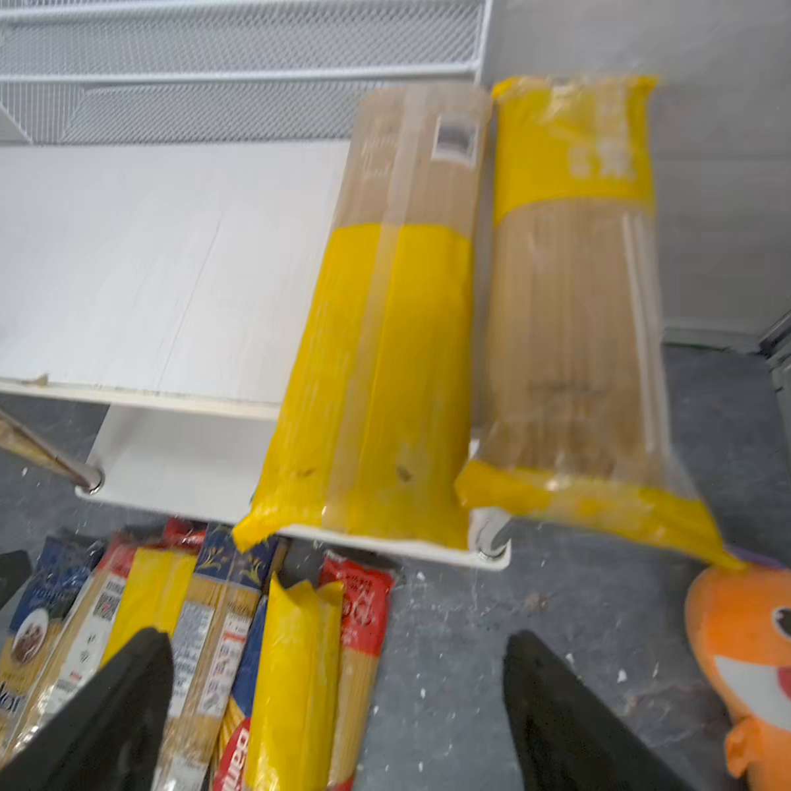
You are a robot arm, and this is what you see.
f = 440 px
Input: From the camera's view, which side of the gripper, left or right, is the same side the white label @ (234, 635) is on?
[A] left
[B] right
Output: A
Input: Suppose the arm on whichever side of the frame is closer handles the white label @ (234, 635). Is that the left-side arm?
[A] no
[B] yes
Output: B
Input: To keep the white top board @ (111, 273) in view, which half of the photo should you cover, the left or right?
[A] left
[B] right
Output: B
